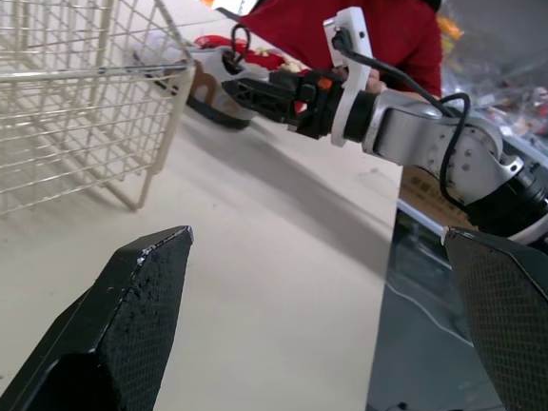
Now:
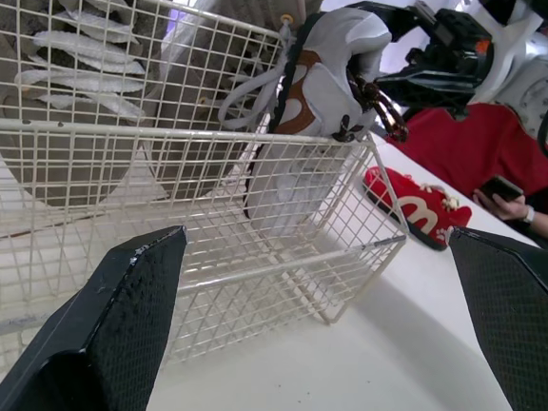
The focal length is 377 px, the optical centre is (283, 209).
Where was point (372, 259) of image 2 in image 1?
[145, 102]
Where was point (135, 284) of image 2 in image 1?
on the gripper
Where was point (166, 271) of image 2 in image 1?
on the gripper
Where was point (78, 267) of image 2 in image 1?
out of view
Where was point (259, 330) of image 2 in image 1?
out of view
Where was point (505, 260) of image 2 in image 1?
on the gripper
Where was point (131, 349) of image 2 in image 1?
on the gripper
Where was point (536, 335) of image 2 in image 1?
on the gripper
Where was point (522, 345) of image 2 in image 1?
on the gripper
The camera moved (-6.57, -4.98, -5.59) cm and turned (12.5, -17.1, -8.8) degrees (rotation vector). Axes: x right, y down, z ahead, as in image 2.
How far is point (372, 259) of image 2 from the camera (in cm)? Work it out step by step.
In image 1: (145, 102)
Lens distortion: small
With the camera's turn undone = (145, 102) rotated by (-12.5, 17.1, 8.8) degrees = (276, 181)
Disparity in x = 276 - 372 = -96 px
Pixels from centre = 276 - 283 = -7 px
Depth = (focal length * move right - pixels from centre * move ahead) / disparity = (377 * (-6.57) - (-7) * (-5.59)) / (-96) = (-2476.89 - 39.13) / (-96) = -2516.02 / (-96) = 26.2 cm
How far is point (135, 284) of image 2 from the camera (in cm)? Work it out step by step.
In image 1: it moves with the camera, so can't triangulate
Estimated depth: about 7.0 cm
